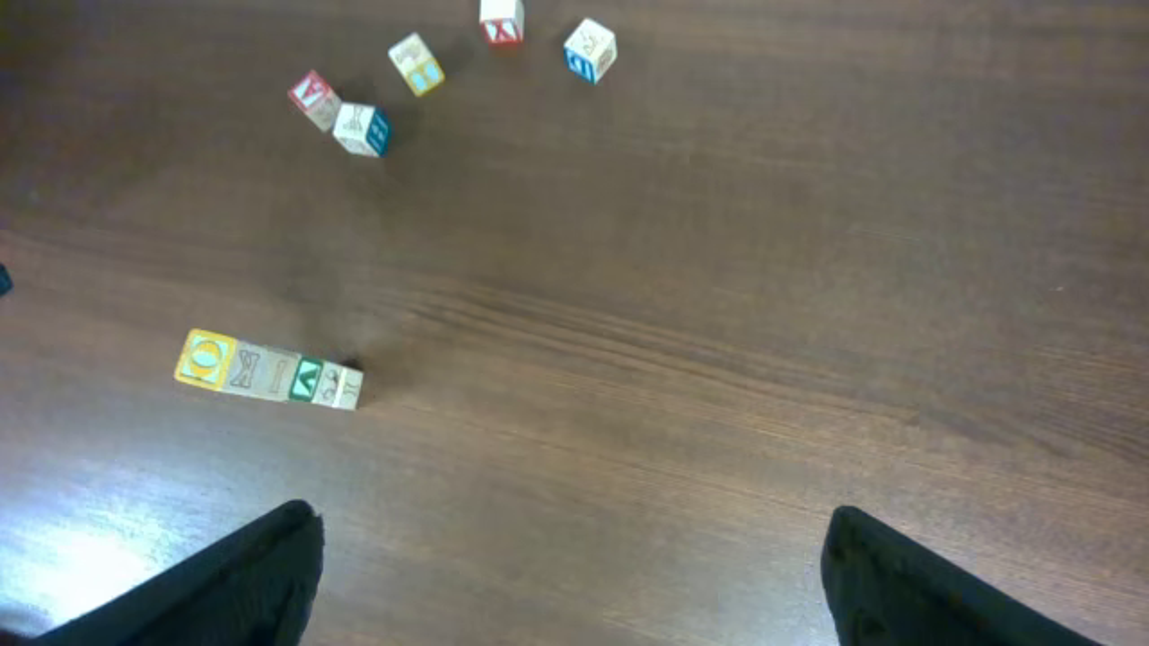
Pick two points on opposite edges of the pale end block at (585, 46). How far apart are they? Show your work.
Actual size ≈ 4.1 cm
Endpoints: (570, 36), (611, 64)
Size in pixels = √((611 - 570)² + (64 - 36)²) = 50 px
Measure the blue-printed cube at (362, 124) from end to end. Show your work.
Actual size ≈ 3.8 cm
Endpoints: (357, 152), (366, 106)
Size in pixels = √((366 - 357)² + (152 - 106)²) = 47 px
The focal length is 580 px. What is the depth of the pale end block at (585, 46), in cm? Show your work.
Distance = focal length · actual size / size in pixels = 580 · 4.1 / 50 = 47.6 cm
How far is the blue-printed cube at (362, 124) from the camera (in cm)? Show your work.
Distance = focal length · actual size / size in pixels = 580 · 3.8 / 47 = 46.9 cm
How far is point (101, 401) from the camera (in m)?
0.488
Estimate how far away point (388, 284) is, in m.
0.477
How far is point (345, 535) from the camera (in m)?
0.436
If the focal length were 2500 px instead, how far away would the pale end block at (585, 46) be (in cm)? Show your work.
Distance = focal length · actual size / size in pixels = 2500 · 4.1 / 50 = 205.0 cm
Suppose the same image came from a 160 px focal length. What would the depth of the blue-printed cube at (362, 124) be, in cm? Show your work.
Distance = focal length · actual size / size in pixels = 160 · 3.8 / 47 = 12.9 cm
